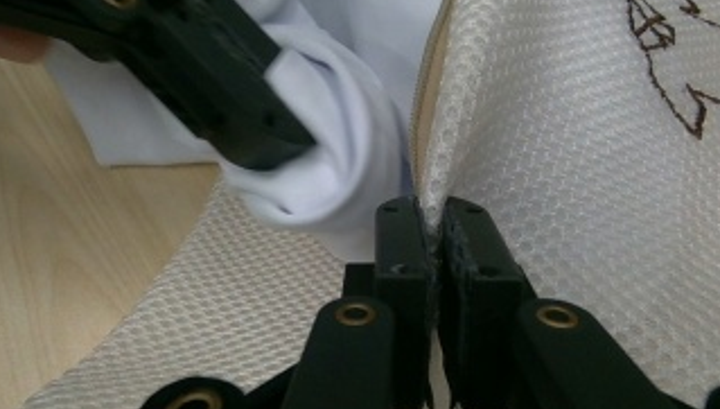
What's the depth of the surface at 118,172 in this frame?
203 millimeters
please estimate depth for the surface at 220,335
131 millimeters
Judge whether the surface at 136,39 lies more than 63 millimeters away from the camera. Yes or no?
Yes
Who's closer to the camera, the surface at 389,301 or the surface at 700,292?
The surface at 389,301
How much is the distance from the surface at 590,186 to the surface at 136,39?
110 millimeters
need distance the surface at 220,335 to the surface at 32,134
153 millimeters
